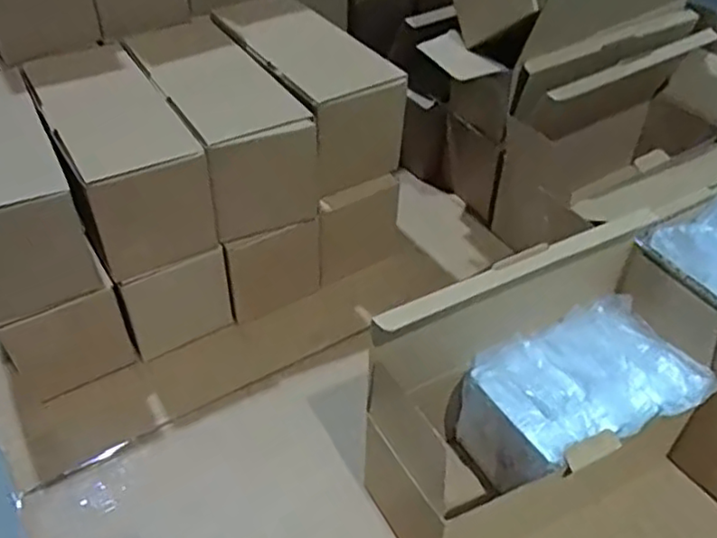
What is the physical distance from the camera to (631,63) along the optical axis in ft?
2.03

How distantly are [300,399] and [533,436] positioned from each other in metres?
0.20

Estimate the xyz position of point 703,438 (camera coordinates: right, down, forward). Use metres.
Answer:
(0.244, 0.120, 0.477)

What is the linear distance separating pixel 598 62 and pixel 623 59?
25 millimetres

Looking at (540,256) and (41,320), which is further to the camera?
(41,320)

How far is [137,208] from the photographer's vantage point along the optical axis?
19.18 inches

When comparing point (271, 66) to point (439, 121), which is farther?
point (439, 121)

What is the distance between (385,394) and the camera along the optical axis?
402mm

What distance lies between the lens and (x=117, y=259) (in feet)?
1.66

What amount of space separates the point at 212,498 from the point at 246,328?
17.3 cm

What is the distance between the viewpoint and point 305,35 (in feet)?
2.32

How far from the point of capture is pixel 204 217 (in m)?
0.53

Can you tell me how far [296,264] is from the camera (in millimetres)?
611

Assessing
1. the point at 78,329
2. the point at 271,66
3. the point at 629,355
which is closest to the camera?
the point at 629,355

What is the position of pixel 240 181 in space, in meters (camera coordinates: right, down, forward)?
(-0.096, -0.070, 0.527)

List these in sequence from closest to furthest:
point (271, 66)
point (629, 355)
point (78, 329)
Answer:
point (629, 355) → point (78, 329) → point (271, 66)

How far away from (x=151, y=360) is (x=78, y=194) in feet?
0.60

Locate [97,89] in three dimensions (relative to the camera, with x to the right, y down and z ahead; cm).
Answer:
(-22.8, -15.7, 56.5)

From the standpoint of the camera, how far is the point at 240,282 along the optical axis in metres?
0.59

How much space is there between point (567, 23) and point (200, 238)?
1.218 feet

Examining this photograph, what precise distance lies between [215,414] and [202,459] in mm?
43

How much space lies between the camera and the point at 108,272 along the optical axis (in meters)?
0.51

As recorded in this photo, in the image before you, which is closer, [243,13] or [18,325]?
[18,325]
